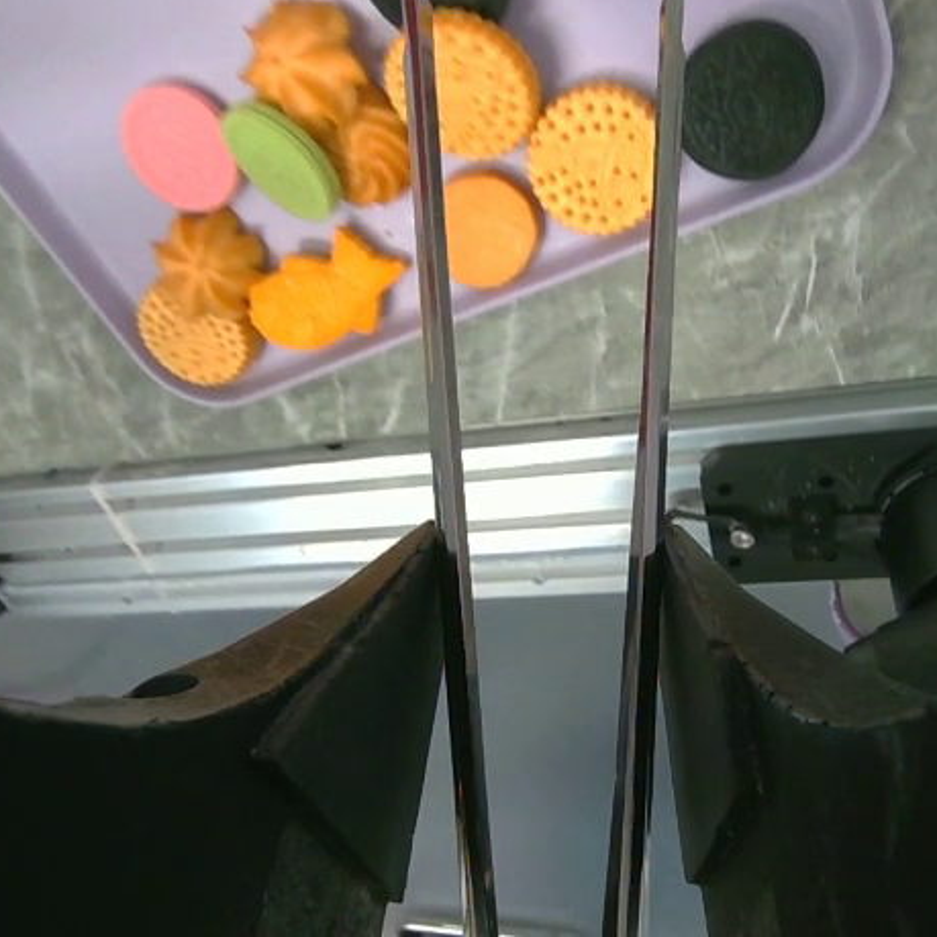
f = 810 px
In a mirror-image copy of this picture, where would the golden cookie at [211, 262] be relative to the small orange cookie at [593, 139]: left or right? right
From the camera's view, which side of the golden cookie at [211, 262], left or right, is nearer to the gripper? right
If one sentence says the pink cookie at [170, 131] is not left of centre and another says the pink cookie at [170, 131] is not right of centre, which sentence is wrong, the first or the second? the first
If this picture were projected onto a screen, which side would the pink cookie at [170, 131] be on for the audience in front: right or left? left
